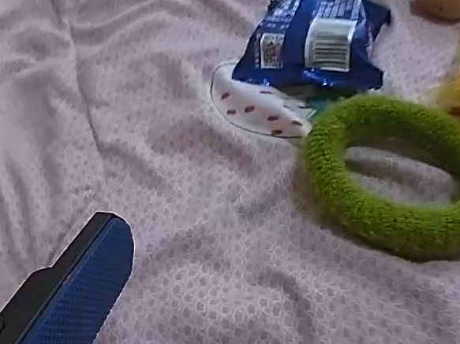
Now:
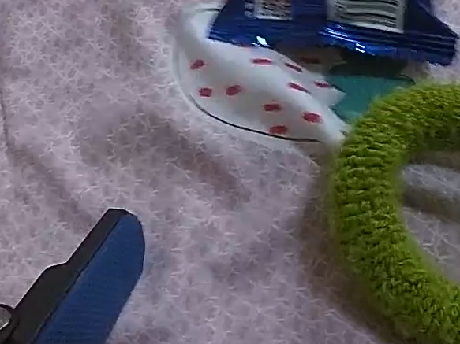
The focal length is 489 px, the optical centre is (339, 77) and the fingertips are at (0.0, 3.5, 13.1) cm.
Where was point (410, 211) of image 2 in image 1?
[357, 173]
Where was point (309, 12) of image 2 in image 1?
[293, 63]
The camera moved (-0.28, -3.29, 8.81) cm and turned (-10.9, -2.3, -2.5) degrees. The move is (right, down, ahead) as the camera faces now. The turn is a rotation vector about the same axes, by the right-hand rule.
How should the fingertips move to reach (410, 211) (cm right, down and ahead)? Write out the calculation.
In image 1: (357, 173)
Lens distortion: small
Without the rotation = (357, 173) rotated by (10.9, 2.3, 2.5) degrees = (374, 80)
Disparity in y = 80 - 211 = -131 px
Pixels from centre = 80 - 77 = 3 px
Depth = (focal length · move down - pixels from centre · move ahead) / disparity = (489 · (-3.29) - 3 · 8.81) / (-131) = (-1608.81 - 26.43) / (-131) = -1635.24 / (-131) = 12.5 cm
Right of the camera ≈ 1.9 cm
Down from the camera ≈ 3.6 cm
From the fingertips = (right, down, depth) - fingertips = (1.9, 3.6, 12.5) - (0.0, 3.5, 13.1) = (1.9, 0.1, -0.6) cm
Would the fingertips close on that exact spot? yes
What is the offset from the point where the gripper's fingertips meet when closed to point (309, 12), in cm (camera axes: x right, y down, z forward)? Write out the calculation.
In image 1: (293, 63)
Lens distortion: small
Without the rotation = (293, 63) rotated by (10.9, 2.3, 2.5) degrees = (315, -33)
Disparity in y = -33 - 12 = -45 px
Pixels from centre = -33 - 77 = -110 px
Depth = (focal length · move down - pixels from centre · move ahead) / disparity = (489 · (-3.29) - (-110) · 8.81) / (-45) = (-1608.81 - (-969.1)) / (-45) = -639.71 / (-45) = 14.2 cm
Right of the camera = (x - centre x) · depth / focal length = (309 - 339) · 14.2 / 489 = -0.9 cm
Down from the camera = (y - centre y) · depth / focal length = (12 - 77) · 14.2 / 489 = -1.9 cm
From the fingertips = (right, down, depth) - fingertips = (-0.9, -1.9, 14.2) - (0.0, 3.5, 13.1) = (-0.9, -5.4, 1.1) cm
Would the fingertips close on that exact spot? no
